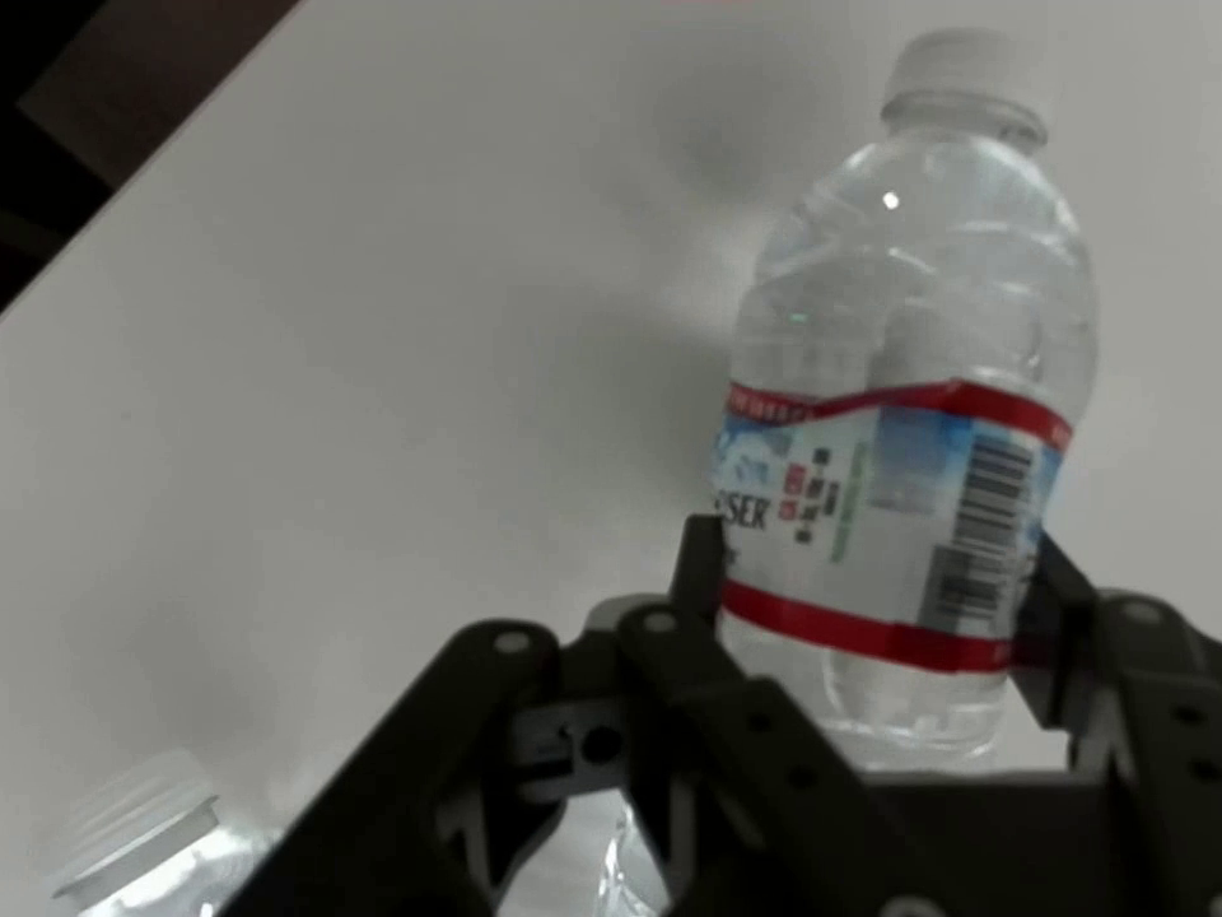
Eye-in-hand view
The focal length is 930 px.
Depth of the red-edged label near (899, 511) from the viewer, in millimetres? 139 mm
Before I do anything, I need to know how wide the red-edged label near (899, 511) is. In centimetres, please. 5.1 cm
